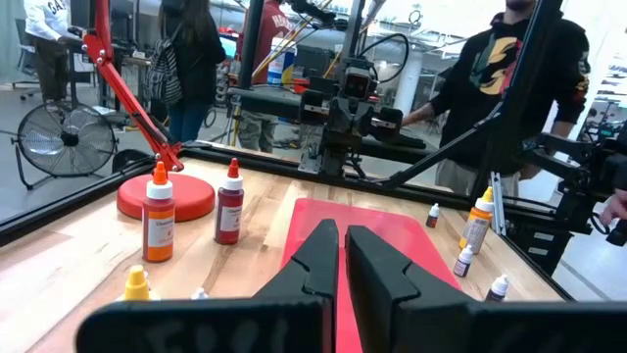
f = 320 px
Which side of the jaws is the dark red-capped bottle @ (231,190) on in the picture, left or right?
left
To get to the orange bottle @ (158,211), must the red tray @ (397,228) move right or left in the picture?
left
